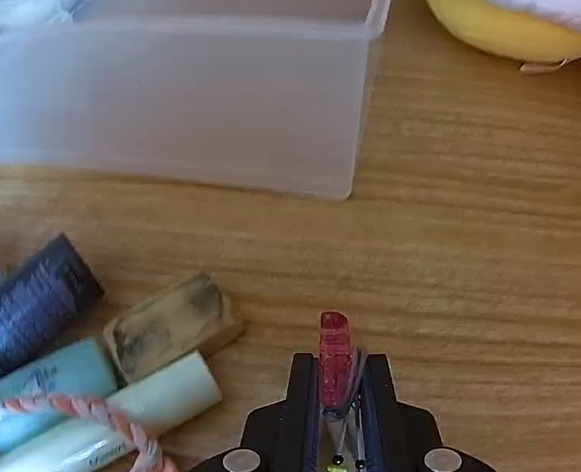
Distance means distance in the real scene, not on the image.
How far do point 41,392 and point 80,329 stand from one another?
0.106ft

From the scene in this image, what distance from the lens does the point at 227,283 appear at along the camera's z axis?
158 millimetres

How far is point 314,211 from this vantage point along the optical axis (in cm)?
17.7

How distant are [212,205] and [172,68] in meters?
0.06

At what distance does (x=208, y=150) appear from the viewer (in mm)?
176

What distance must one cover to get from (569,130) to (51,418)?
0.25 metres

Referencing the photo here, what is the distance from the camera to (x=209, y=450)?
12.0 centimetres

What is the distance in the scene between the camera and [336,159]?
164 millimetres

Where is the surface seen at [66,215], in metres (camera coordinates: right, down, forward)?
(-0.096, -0.009, 0.186)

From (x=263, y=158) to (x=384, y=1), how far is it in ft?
0.23

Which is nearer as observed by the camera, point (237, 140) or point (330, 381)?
point (330, 381)

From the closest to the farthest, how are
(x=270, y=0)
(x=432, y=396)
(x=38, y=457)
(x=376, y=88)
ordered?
(x=38, y=457) < (x=432, y=396) < (x=376, y=88) < (x=270, y=0)

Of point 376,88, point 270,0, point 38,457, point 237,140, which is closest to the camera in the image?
point 38,457

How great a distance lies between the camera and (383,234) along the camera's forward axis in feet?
0.55

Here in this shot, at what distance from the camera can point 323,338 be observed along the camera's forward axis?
124mm

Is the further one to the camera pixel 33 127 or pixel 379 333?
pixel 33 127

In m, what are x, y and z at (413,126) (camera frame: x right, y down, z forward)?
(0.056, -0.051, 0.210)

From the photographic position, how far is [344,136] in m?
0.15

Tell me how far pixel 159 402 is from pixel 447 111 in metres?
0.18

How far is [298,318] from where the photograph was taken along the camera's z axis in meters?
0.15

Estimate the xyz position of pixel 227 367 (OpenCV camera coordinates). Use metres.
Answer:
(-0.019, 0.039, 0.137)

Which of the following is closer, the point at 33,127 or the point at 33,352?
the point at 33,352

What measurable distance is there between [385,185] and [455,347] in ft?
0.24
